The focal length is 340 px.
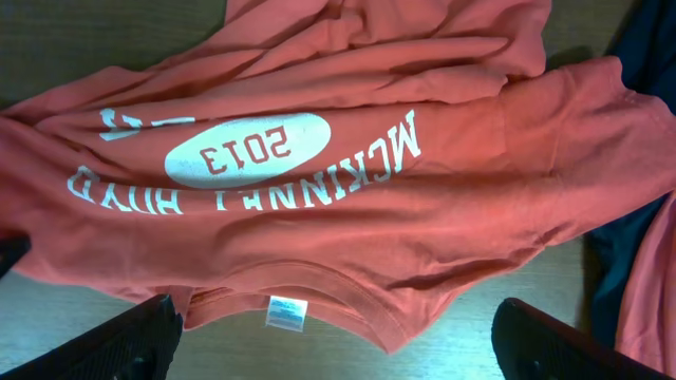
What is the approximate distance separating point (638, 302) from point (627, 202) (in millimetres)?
88

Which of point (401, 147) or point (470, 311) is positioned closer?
point (401, 147)

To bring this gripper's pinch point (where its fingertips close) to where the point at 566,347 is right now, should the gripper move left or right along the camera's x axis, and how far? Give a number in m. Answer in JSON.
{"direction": "right", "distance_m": 0.046}

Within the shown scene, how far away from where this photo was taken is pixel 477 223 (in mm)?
299

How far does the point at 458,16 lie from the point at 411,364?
32.1 cm

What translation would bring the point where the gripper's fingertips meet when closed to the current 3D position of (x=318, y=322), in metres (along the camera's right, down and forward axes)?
(-0.015, 0.089, 0.222)

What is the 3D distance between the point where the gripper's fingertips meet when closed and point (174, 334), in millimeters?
45

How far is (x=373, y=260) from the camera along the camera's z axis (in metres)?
0.310

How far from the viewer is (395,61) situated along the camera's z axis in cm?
29.6

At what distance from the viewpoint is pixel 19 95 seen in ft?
0.998

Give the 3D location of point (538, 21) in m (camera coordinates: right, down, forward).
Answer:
(0.182, -0.150, 0.304)

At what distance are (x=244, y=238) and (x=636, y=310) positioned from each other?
0.346 meters

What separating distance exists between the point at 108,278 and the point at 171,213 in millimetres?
79

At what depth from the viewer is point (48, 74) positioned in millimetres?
305

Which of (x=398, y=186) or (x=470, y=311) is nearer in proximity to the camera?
(x=398, y=186)

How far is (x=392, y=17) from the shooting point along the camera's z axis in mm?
297

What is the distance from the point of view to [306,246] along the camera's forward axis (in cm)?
30.4

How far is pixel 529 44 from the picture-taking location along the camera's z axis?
29.8 cm

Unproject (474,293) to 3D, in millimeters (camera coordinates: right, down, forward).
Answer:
(132, 99, 322)

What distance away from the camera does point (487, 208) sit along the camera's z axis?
298mm

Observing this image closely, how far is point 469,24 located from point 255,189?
0.783ft

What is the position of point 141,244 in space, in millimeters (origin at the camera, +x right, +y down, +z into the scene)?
(-171, 49, 300)

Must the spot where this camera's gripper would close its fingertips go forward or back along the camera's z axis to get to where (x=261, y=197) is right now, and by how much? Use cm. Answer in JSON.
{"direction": "forward", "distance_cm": 19.6}

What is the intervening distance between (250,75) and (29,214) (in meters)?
0.217
